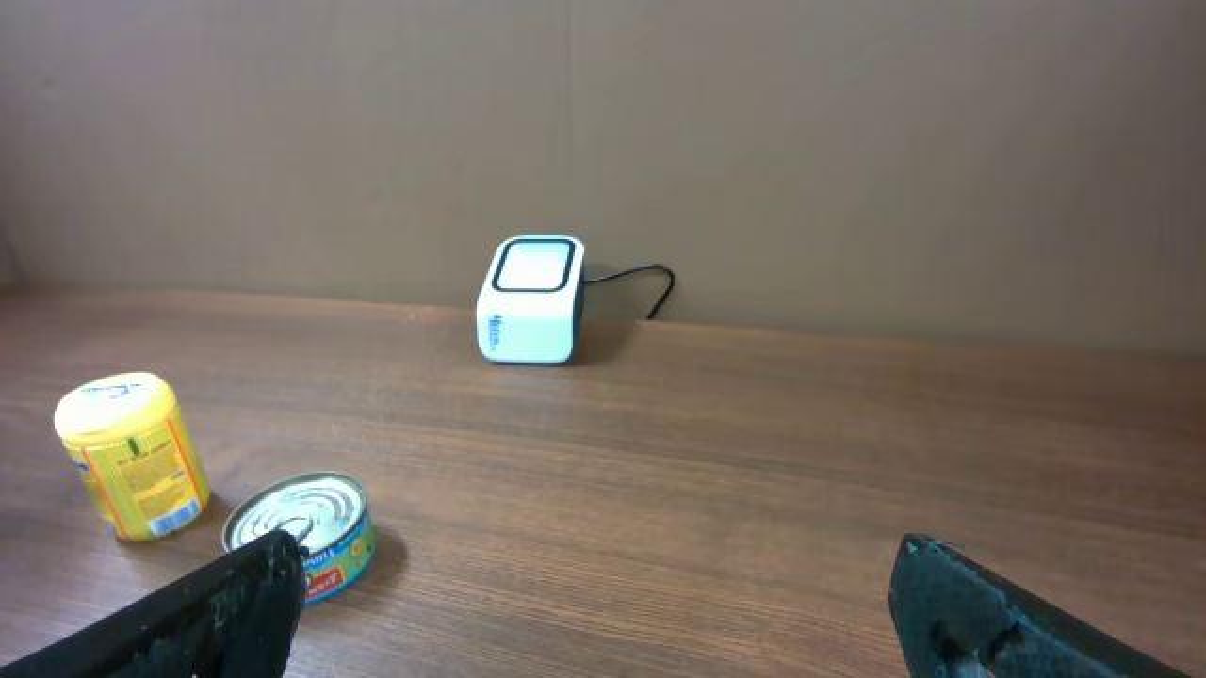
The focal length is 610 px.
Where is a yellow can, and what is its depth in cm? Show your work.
Position in the image: (119, 422)
Edges: (99, 379), (175, 531)
Span in the image = sqrt((175 - 99)^2 + (531 - 379)^2) = 170 px
True span: about 10.1 cm
Depth = focal length * true span / span in the image = 610 * 10.1 / 170 = 36.2 cm
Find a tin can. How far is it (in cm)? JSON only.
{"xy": [311, 507], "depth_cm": 34.0}
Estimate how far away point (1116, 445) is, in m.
0.419
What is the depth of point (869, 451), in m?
0.424
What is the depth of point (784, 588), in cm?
31.8
